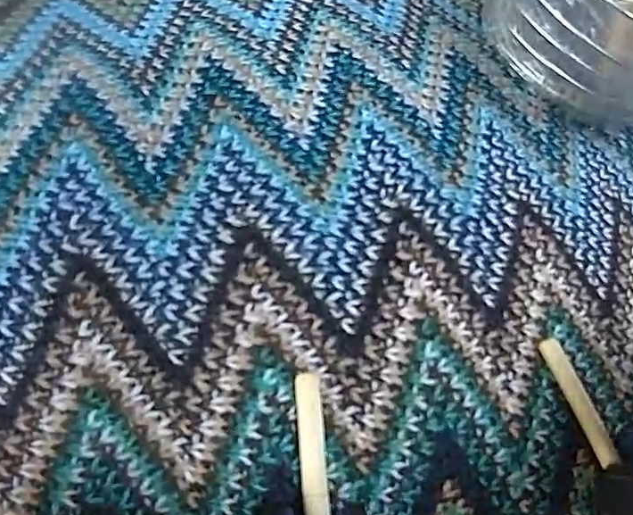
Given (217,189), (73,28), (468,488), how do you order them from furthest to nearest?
1. (73,28)
2. (217,189)
3. (468,488)

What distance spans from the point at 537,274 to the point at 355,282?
0.057 metres

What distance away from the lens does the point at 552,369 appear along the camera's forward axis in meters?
0.140

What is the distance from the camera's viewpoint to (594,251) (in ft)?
0.533

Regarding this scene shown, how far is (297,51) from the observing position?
0.177 m

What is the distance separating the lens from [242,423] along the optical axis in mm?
119

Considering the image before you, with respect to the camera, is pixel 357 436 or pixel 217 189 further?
pixel 217 189

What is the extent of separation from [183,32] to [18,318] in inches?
4.34

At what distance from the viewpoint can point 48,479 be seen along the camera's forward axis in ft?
0.332

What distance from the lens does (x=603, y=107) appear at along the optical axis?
0.184 m

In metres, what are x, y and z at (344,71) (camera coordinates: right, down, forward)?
(0.009, -0.062, 0.176)

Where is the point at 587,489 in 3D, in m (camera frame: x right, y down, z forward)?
(0.076, 0.060, 0.128)

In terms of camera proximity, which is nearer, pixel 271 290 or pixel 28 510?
pixel 28 510

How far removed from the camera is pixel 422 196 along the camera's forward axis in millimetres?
157

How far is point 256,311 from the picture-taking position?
0.431ft

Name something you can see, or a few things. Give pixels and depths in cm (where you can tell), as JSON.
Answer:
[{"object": "clear plastic holder", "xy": [618, 15]}, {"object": "zigzag knit cloth", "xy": [164, 151], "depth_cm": 14.7}]

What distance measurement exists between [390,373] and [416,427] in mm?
15

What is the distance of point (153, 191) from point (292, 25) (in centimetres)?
8.5
